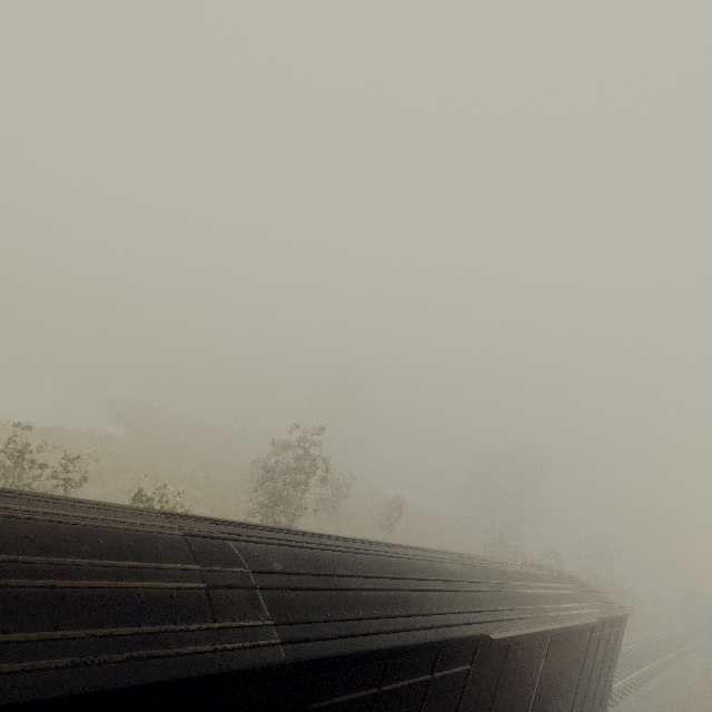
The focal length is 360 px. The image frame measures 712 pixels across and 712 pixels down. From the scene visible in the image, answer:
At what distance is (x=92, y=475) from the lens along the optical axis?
18641mm

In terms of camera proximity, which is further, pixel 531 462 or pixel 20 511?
pixel 531 462

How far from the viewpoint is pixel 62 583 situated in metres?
3.33

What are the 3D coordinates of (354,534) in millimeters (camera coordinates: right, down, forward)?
(-129, 13785, 27484)

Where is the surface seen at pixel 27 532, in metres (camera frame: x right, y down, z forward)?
(-3.48, 1.87, 3.77)

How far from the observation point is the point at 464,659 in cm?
641

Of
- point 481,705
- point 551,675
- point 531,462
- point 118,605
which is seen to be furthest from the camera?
point 531,462

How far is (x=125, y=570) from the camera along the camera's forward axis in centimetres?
388

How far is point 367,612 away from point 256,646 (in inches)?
85.1

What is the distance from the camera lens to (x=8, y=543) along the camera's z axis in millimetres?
3504

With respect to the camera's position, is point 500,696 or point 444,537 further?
point 444,537

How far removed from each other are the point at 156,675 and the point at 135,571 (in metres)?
1.20

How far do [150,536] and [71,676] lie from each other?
2.04 metres

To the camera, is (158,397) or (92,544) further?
(158,397)

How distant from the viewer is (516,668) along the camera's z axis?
7895 mm

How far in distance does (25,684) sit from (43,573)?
3.46 ft

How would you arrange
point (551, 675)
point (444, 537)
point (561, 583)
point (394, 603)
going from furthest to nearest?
point (444, 537), point (561, 583), point (551, 675), point (394, 603)

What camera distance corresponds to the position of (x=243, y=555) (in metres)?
5.22

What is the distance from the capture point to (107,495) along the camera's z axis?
57.8ft
